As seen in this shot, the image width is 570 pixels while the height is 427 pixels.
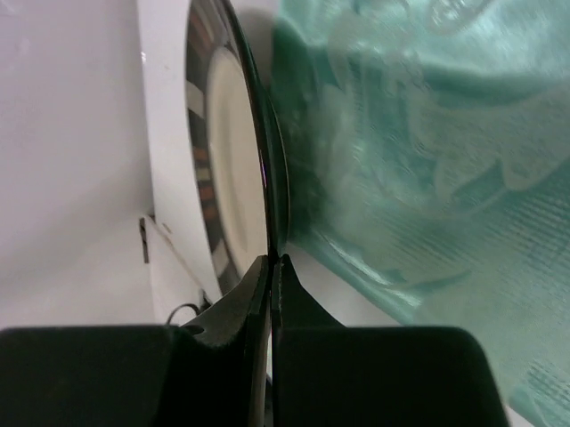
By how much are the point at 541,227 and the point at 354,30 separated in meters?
0.115

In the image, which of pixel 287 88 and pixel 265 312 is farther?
pixel 287 88

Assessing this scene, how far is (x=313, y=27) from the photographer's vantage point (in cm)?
18.1

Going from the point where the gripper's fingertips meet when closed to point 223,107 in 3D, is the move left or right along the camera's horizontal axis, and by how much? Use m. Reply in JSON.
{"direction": "left", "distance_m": 0.040}

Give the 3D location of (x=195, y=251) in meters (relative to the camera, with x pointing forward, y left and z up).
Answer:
(0.421, 0.109, -0.042)

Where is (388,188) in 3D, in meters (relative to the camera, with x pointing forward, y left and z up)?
(0.171, -0.050, 0.014)

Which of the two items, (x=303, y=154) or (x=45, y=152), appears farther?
(x=45, y=152)

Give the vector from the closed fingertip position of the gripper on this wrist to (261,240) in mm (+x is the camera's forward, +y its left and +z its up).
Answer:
(107, 13, 1)

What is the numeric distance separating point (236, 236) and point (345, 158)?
0.127 meters

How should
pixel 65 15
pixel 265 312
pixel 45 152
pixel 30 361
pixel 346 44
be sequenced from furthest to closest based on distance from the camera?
1. pixel 45 152
2. pixel 65 15
3. pixel 346 44
4. pixel 265 312
5. pixel 30 361

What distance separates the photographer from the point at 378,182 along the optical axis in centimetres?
17.4

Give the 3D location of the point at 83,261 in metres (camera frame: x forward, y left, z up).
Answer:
(0.528, 0.308, -0.068)

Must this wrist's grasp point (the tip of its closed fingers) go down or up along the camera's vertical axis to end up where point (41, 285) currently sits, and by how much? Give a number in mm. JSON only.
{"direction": "down", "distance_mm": 81}

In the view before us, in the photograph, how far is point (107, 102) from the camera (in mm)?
436

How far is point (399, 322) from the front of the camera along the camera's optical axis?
7.39 inches

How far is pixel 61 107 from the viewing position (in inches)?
16.11

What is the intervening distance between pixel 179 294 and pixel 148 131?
9.11 inches

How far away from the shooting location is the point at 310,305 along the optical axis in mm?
90

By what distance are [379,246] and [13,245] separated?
0.489m

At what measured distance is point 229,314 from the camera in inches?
3.32

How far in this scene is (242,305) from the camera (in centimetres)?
9.0

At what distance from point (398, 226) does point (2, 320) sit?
0.581 metres

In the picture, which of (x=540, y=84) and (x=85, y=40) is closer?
(x=540, y=84)

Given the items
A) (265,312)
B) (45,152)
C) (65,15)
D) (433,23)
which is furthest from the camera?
(45,152)

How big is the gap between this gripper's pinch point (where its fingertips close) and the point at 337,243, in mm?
70

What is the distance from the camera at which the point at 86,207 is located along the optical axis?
0.490 m

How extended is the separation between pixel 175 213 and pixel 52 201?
168 millimetres
